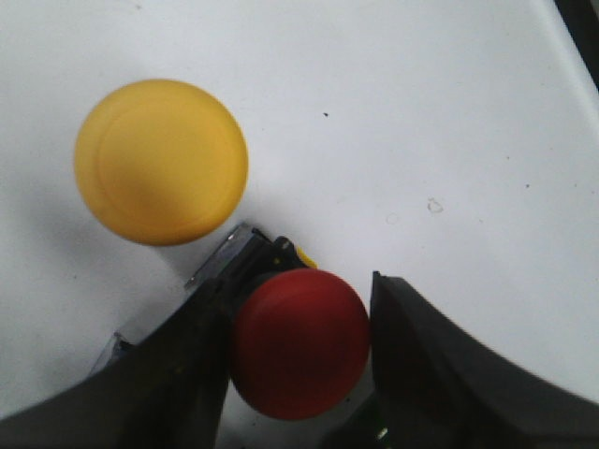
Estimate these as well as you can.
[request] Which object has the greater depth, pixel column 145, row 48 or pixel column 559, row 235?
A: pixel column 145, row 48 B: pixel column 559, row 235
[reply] B
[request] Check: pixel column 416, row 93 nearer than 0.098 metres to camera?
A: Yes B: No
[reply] B
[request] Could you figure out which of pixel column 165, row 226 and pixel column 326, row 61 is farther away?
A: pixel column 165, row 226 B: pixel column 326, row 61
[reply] B
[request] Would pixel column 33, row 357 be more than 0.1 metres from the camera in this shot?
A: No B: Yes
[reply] B
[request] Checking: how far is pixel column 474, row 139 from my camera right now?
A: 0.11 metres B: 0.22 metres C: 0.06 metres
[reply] B
